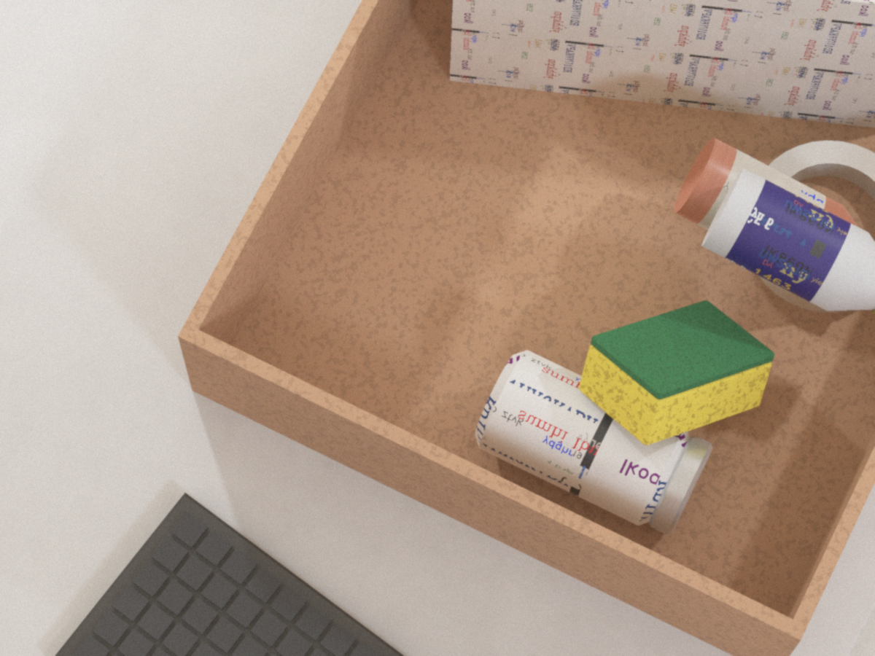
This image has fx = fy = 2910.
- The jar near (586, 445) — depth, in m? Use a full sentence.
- From the viewpoint of this photo, the jar near (586, 445) is 1.74 m away.
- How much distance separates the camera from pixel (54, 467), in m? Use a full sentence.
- The camera depth at pixel (54, 467) is 1.80 m.
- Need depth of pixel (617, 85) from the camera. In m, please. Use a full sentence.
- Pixel (617, 85) lies at roughly 1.85 m from the camera.
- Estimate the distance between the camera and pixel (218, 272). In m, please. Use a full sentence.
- In this image, the depth of pixel (218, 272) is roughly 1.71 m.
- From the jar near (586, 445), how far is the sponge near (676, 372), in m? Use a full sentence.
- Taking depth into account, the jar near (586, 445) and the sponge near (676, 372) are 0.07 m apart.
